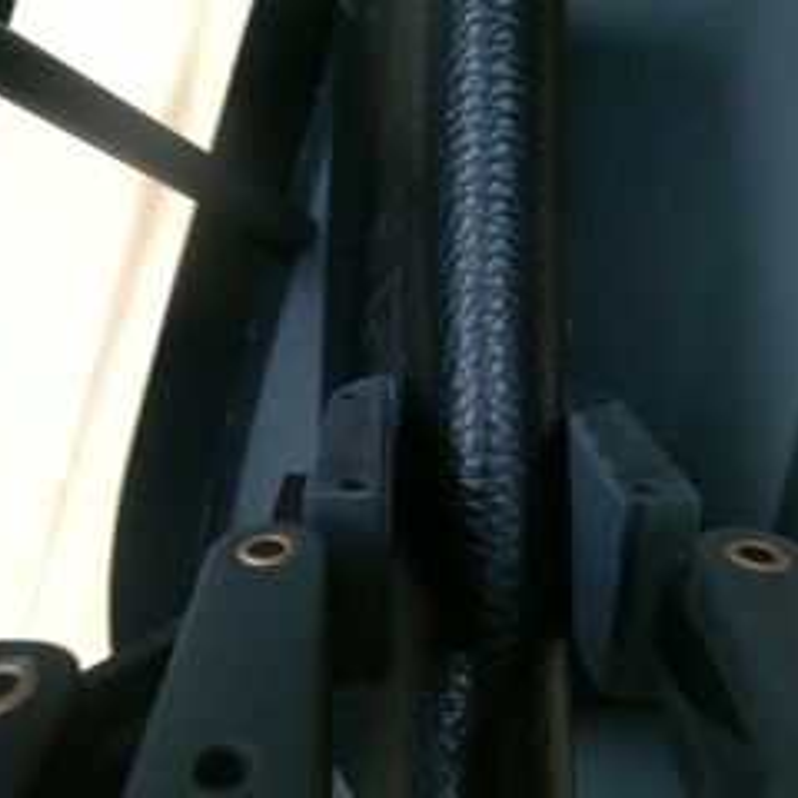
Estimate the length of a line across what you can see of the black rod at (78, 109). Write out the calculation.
True span ~ 1.1 cm
Opposite edges: (68, 130), (93, 83)
Span in the image = sqrt((93 - 68)**2 + (130 - 83)**2) = 53 px
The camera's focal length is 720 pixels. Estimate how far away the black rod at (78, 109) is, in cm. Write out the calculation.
Depth = focal length * true span / span in the image = 720 * 1.1 / 53 = 14.9 cm
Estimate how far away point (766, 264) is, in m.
0.14
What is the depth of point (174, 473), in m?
0.19
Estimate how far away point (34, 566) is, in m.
0.25
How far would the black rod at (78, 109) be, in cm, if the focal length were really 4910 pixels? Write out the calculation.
Depth = focal length * true span / span in the image = 4910 * 1.1 / 53 = 101.9 cm
